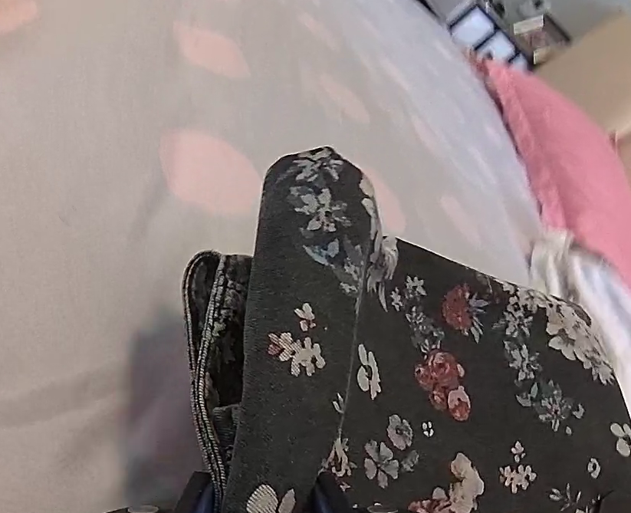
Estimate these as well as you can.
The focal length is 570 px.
Check if point 263,366 is closer to camera than point 14,402. Write 1 for yes and 0 for no. -> 1
Estimate the camera's range to point 320,440. No need to be exact. -> Approximately 12 cm
Estimate how far from the lens point 18,395 is. No need to be exact. -> Approximately 15 cm
What's the camera's distance to point 8,463? No need to be exact. -> Approximately 14 cm
Could you work out the distance between point 320,428 and point 18,395? No need to be exact. -> Approximately 9 cm
